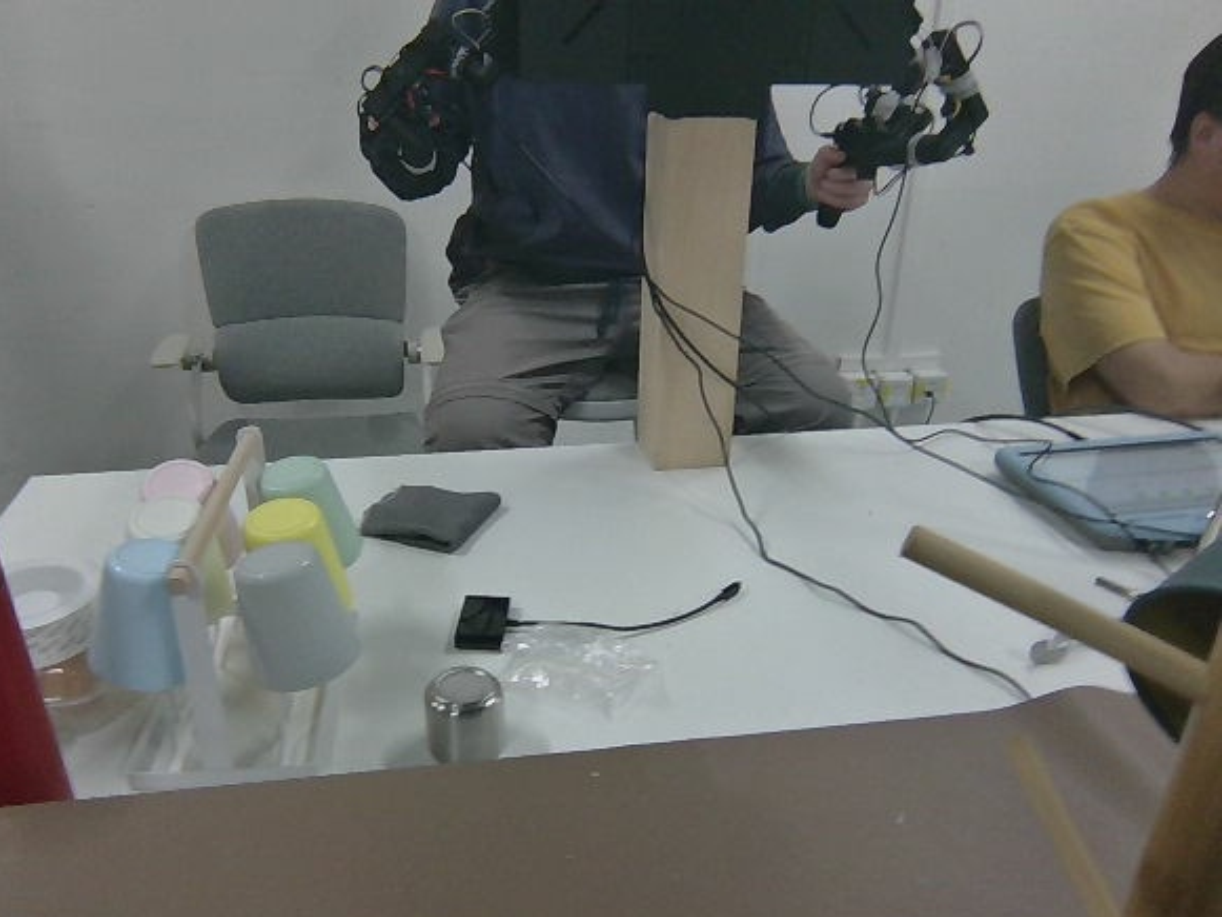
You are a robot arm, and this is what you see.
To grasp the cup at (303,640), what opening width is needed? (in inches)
About 2.4 in.

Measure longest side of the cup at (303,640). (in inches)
About 3.7 in.

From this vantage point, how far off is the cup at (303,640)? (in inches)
About 24.7 in.

